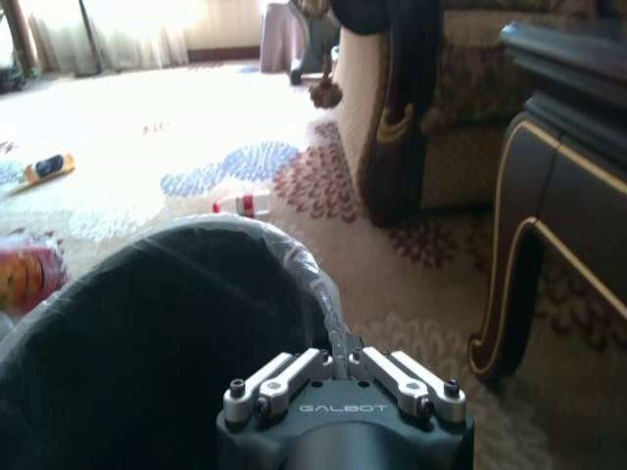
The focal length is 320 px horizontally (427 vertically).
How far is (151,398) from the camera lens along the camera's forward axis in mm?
235

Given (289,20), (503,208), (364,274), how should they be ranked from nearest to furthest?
1. (503,208)
2. (364,274)
3. (289,20)

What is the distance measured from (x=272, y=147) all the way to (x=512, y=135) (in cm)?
121.3

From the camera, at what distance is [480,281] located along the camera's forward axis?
2.892ft

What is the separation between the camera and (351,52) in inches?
50.16

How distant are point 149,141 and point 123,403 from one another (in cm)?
172.5

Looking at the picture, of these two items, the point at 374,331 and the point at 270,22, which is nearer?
the point at 374,331

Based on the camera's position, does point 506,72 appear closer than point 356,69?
Yes

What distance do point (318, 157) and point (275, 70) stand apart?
153.4 centimetres

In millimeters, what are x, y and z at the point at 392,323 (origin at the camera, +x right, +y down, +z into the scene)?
(185, 149, 788)

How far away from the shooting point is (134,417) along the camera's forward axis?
231mm

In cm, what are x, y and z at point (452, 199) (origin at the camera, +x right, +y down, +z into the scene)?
(44.7, -10.9, 105.9)

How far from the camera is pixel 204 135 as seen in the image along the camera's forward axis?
173.4 cm

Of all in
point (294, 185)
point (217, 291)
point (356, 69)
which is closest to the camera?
point (217, 291)

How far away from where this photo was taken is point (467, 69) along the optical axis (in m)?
0.845

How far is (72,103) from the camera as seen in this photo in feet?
7.366

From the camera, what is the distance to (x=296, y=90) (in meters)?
2.286

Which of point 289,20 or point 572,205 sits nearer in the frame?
point 572,205

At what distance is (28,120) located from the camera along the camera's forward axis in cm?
201.3

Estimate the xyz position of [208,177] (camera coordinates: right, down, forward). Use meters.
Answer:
(-0.471, -0.212, 1.378)

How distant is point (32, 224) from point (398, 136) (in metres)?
1.308

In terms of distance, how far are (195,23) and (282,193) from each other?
2519 mm

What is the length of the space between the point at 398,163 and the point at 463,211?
31.1cm
